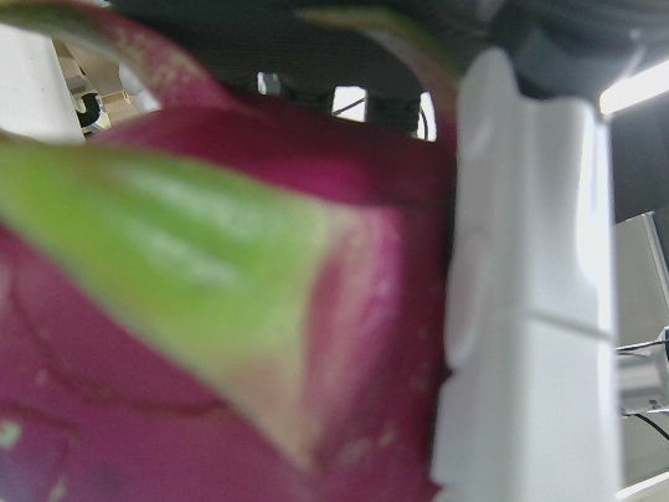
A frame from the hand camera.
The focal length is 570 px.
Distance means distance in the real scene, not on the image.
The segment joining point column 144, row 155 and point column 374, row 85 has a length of 4.1 centimetres.
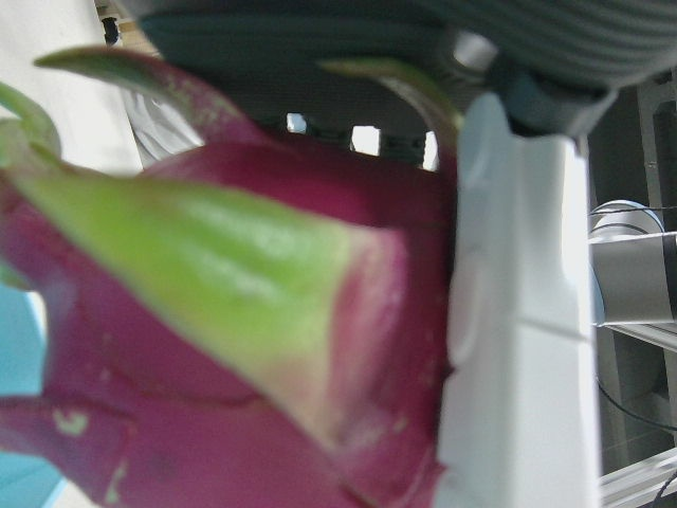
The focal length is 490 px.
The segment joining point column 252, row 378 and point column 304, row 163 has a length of 3.8 centimetres.
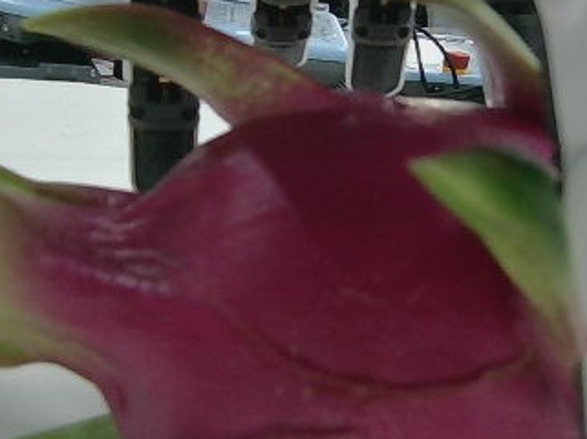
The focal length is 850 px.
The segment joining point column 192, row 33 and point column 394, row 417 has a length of 5.6 centimetres.
